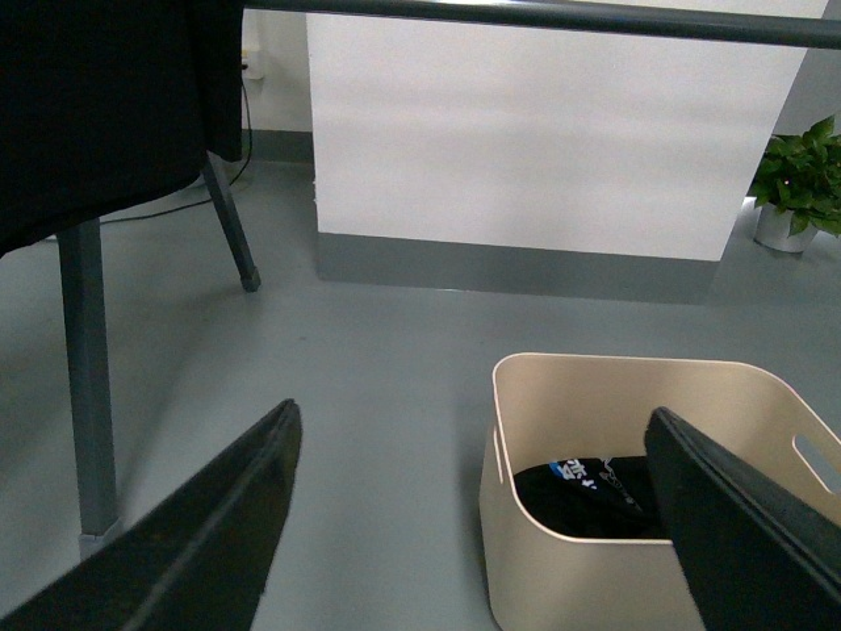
The hamper at (552,539) is located 41.7 cm from the end effector's fingertips.
